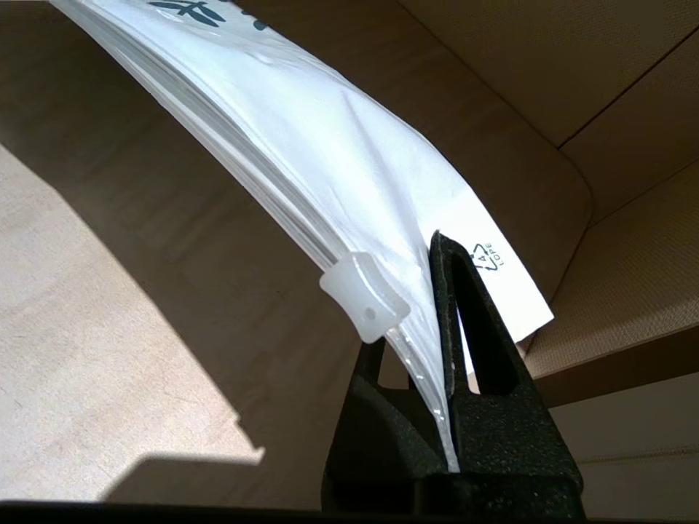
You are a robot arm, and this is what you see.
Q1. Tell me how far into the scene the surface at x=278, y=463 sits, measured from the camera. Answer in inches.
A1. 6.4 inches

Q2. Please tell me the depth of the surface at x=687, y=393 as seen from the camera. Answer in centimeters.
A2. 15.4 centimeters

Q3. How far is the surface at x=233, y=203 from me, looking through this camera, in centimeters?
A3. 20.0 centimeters

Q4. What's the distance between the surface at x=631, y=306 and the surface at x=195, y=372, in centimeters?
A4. 16.4 centimeters

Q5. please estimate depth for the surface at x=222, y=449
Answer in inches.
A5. 6.3 inches

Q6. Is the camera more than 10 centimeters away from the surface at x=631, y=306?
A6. yes

